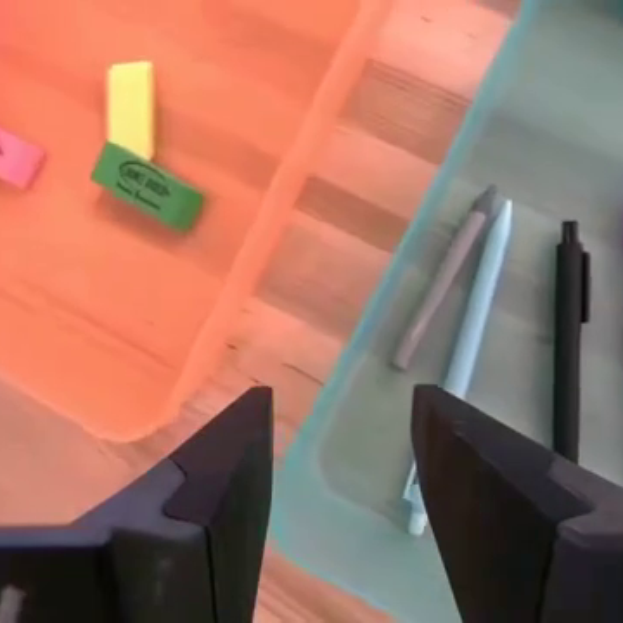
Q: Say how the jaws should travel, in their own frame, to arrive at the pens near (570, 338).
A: Right: 10.2 cm, down: 3.5 cm and forward: 11.7 cm
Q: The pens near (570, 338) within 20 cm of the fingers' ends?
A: Yes
